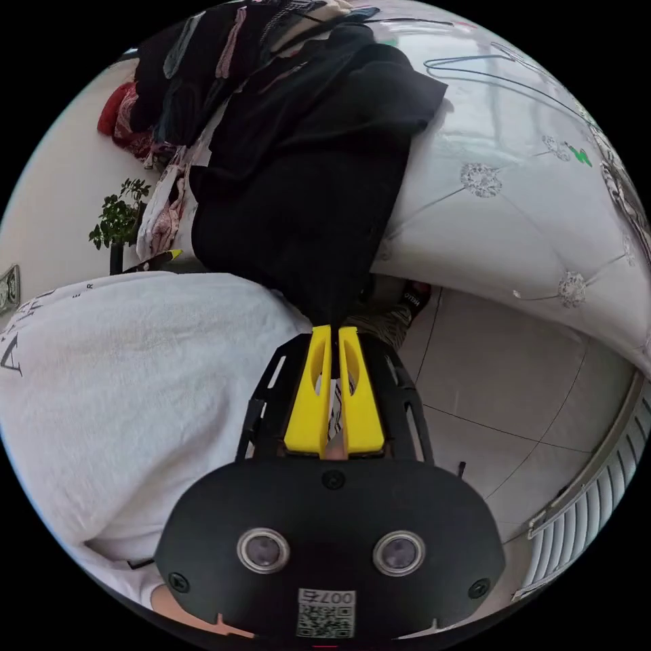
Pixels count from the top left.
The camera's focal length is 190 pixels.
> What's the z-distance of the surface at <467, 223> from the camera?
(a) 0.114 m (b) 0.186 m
a
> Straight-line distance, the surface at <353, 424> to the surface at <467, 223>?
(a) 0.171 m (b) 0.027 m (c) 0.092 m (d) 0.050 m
a
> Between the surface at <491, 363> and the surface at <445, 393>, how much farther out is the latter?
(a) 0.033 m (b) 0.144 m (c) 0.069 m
b
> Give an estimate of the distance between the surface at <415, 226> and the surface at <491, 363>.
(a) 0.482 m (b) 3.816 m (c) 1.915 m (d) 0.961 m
d
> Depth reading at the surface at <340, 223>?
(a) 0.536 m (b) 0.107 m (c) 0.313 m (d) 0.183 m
d
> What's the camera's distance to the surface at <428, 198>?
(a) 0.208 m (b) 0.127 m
b
